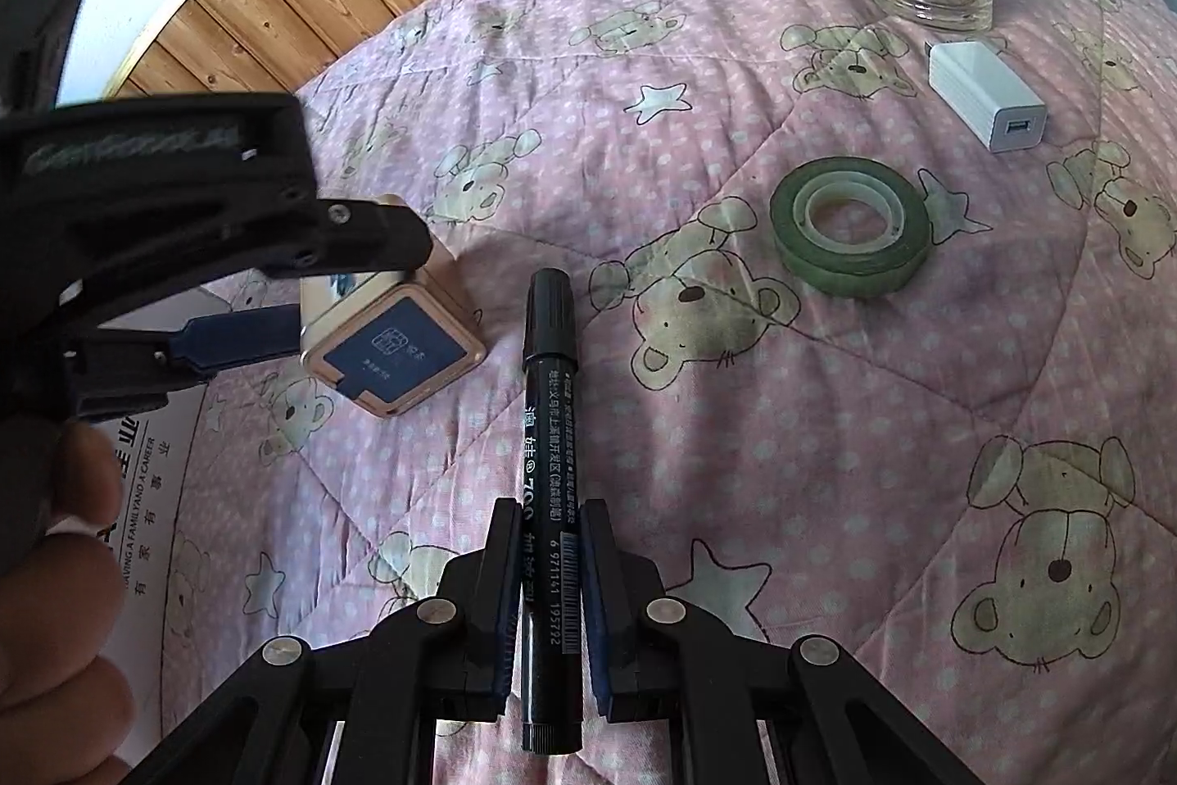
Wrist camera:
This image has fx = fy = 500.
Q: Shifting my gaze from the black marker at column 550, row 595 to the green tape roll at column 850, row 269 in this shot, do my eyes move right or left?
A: right
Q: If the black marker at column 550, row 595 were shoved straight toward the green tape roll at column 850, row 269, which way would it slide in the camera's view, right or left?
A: right
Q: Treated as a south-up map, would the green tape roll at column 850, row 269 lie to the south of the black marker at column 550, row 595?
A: yes
